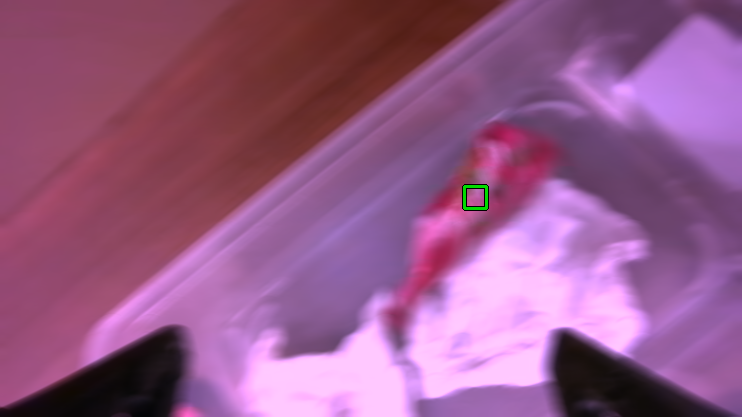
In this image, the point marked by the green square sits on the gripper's right.
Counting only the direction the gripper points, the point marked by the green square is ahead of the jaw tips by 11.0 centimeters.
